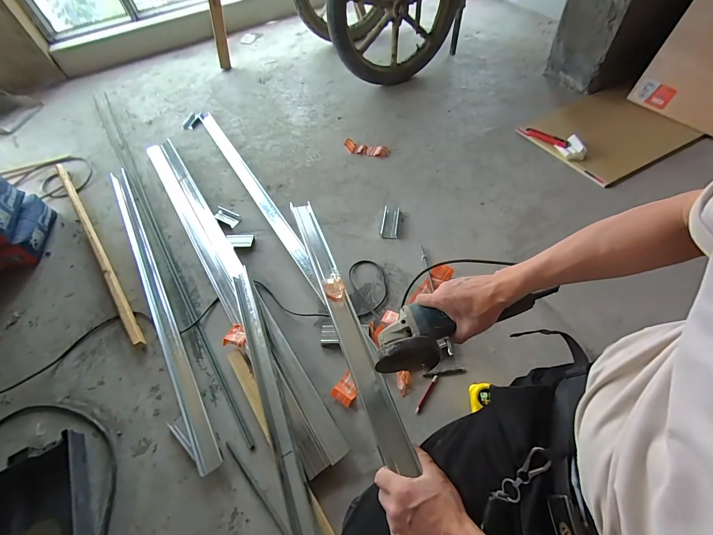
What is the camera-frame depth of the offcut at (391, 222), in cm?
102.8
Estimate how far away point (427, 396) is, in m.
0.737
